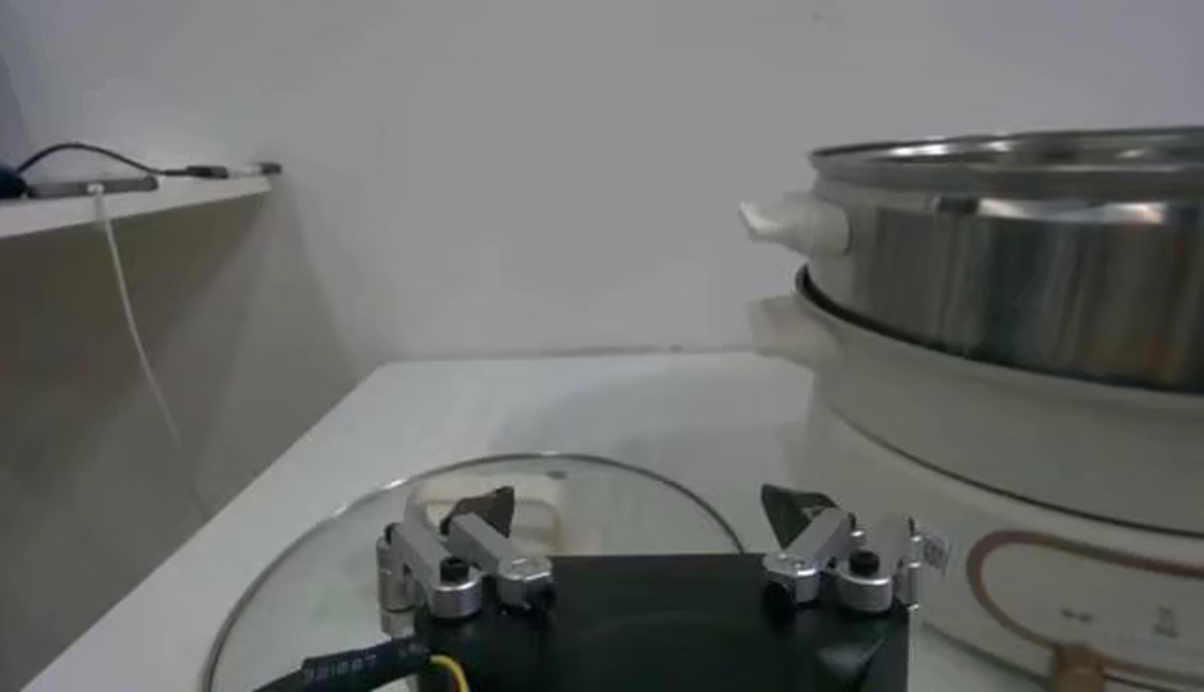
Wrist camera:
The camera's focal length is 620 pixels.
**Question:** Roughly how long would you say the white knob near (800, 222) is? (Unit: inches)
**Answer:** 1.9 inches

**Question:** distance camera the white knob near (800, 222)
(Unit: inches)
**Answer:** 11.8 inches

